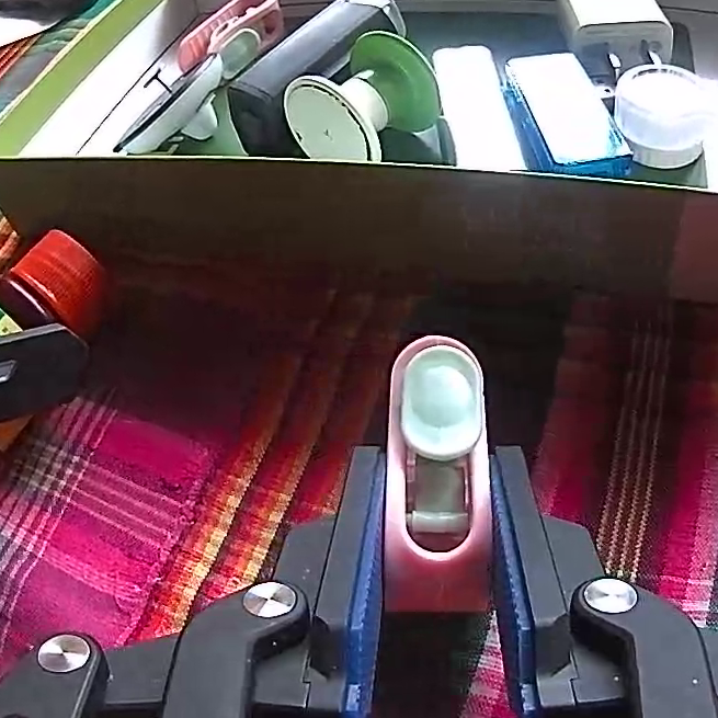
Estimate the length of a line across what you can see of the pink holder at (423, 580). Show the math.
True span ≈ 1.8 cm
Edges: (385, 474), (489, 474)
Span in the image = 489 - 385 = 104 px
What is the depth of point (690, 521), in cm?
12.1
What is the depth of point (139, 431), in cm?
15.0
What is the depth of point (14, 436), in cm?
14.9
